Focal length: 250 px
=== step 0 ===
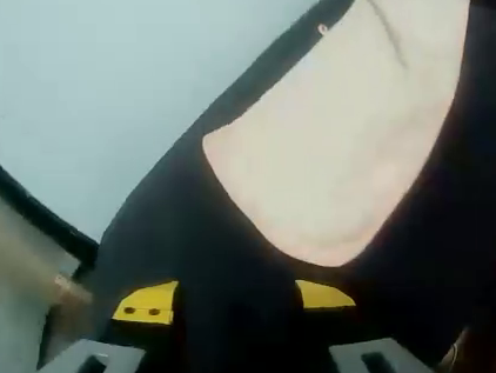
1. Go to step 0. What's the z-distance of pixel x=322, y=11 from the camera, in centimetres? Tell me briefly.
Approximately 58.1 centimetres.
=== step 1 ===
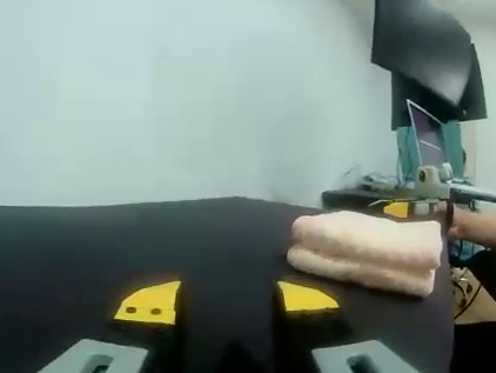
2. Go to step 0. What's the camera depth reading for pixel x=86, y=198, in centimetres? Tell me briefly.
Around 64.4 centimetres.
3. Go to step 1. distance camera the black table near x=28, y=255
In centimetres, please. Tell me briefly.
Maybe 19.8 centimetres.
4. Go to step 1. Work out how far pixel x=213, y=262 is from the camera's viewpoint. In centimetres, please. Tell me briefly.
Pixel x=213, y=262 sits about 28.3 centimetres away.
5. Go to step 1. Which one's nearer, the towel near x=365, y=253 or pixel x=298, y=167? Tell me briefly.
The closer one is the towel near x=365, y=253.
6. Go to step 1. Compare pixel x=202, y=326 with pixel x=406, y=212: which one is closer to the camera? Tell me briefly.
Going with pixel x=202, y=326.
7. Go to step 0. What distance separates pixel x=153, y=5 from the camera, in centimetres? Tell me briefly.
About 52.0 centimetres.
